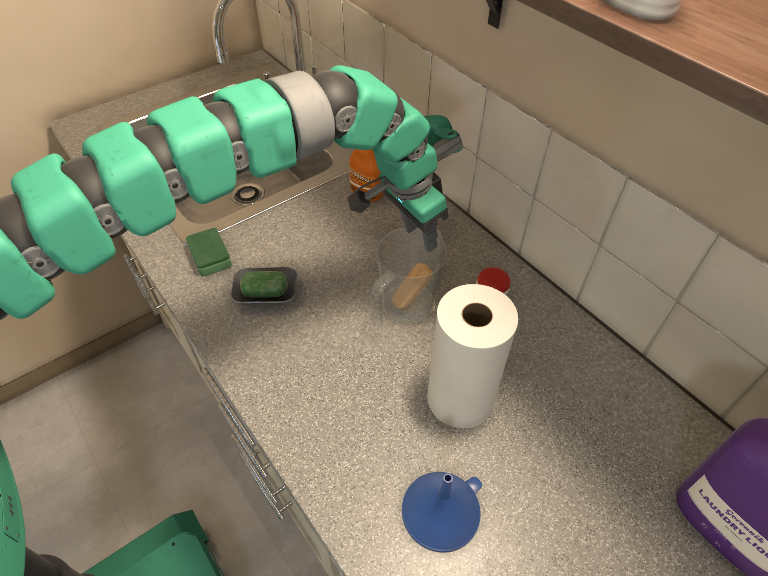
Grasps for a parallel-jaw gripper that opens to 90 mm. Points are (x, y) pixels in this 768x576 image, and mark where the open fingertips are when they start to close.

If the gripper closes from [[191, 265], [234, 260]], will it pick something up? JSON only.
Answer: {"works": true}

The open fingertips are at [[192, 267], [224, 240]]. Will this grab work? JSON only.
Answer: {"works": true}

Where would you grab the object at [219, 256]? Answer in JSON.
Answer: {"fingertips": [[189, 262], [230, 248]]}

